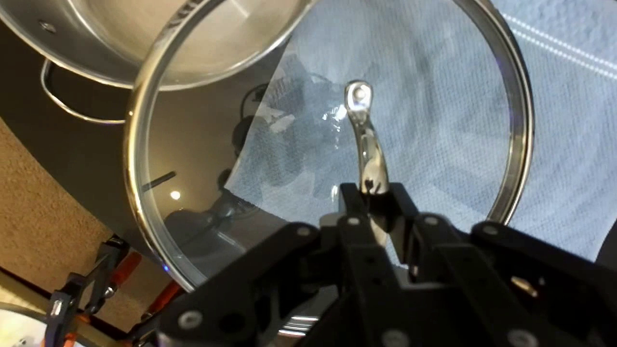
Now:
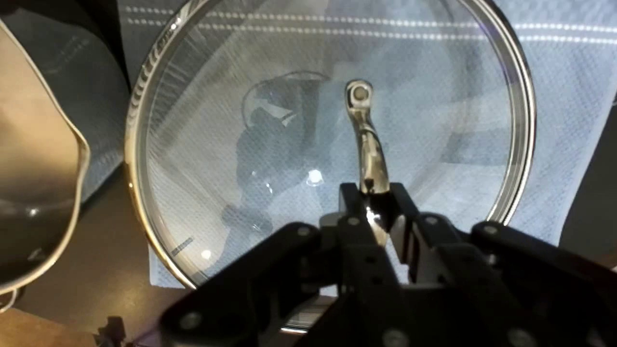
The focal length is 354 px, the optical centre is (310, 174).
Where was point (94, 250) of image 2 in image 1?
[182, 139]
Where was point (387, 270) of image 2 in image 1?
on the gripper
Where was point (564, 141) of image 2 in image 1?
out of view
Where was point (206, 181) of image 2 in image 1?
[331, 103]
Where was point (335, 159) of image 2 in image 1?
[444, 126]
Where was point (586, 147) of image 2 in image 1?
out of view
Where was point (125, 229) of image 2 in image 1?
[226, 126]
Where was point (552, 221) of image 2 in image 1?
[591, 250]
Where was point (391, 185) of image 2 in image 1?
on the gripper
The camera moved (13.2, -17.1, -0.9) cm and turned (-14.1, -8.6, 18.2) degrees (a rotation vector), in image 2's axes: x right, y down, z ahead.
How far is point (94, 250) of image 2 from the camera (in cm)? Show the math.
Same point in image 1: (182, 139)
Lens distortion: small
Without the rotation = (182, 139) rotated by (14.1, 8.6, -18.2) degrees = (217, 86)
Shift in y = 86 - 250 = -164 px
Pixels from centre = 86 - 174 = -88 px
Depth = (focal length * move down - pixels from centre * move ahead) / shift = (354 * (-17.1) - (-88) * (-0.9)) / (-164) = (-6053.4 - 79.2) / (-164) = -6132.6 / (-164) = 37.4 cm
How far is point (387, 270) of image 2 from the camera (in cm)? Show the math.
Same point in image 1: it moves with the camera, so can't triangulate
Estimated depth: about 9.4 cm
